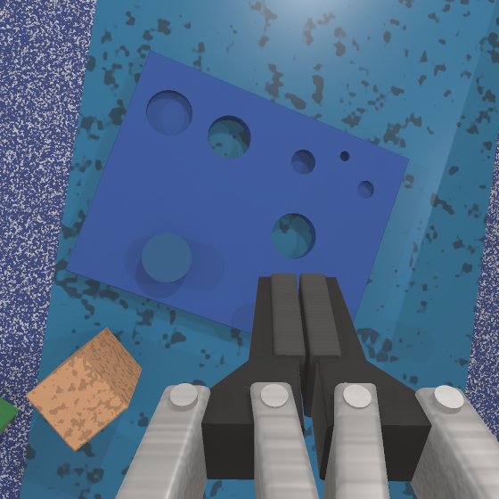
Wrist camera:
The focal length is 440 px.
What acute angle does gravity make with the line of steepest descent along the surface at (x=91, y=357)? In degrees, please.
about 0°
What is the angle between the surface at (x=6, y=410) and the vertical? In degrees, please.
about 0°
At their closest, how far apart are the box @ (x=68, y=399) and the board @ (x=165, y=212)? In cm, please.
about 2 cm
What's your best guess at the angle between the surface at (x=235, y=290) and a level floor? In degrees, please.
about 0°
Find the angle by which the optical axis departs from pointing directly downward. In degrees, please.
about 8°
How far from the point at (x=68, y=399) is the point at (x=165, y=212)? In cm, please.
about 11 cm
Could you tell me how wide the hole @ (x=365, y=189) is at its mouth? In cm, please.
about 1 cm
